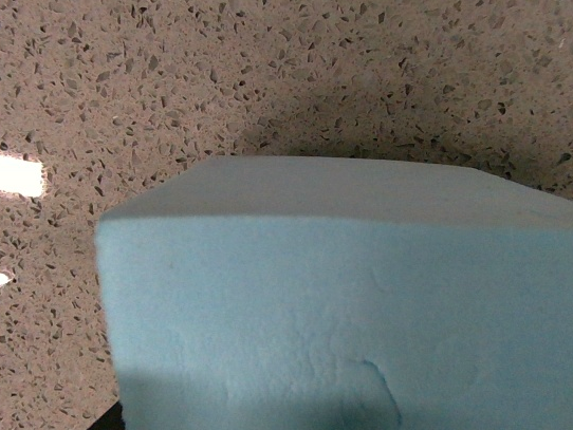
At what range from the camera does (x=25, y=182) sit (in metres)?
0.124

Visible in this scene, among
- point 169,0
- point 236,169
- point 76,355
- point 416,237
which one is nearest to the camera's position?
point 416,237

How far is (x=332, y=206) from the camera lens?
0.182ft

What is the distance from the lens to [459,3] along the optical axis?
0.098m

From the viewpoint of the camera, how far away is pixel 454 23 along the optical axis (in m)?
0.099

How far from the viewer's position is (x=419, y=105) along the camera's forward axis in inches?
4.07

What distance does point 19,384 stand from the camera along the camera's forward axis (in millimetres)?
141

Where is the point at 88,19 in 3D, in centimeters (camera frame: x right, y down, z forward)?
(-5.3, -5.2, 11.1)

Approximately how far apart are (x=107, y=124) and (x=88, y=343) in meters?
0.069

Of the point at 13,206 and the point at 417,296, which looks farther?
the point at 13,206

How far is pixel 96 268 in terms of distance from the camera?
0.424ft

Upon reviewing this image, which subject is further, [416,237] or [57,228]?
[57,228]

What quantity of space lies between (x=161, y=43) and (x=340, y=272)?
0.089 metres

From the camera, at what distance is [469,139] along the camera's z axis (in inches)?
4.08

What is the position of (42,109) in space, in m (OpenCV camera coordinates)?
(-0.069, -0.030, 0.119)

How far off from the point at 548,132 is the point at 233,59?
8.1 cm

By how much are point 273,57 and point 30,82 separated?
2.75 inches

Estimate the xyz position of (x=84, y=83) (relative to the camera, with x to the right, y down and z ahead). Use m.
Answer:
(-0.056, -0.036, 0.115)

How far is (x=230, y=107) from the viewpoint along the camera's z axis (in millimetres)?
111

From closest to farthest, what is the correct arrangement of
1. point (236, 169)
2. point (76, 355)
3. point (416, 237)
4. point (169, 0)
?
point (416, 237) < point (236, 169) < point (169, 0) < point (76, 355)

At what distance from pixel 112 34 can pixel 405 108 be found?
0.080 meters

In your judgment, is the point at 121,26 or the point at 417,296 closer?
the point at 417,296
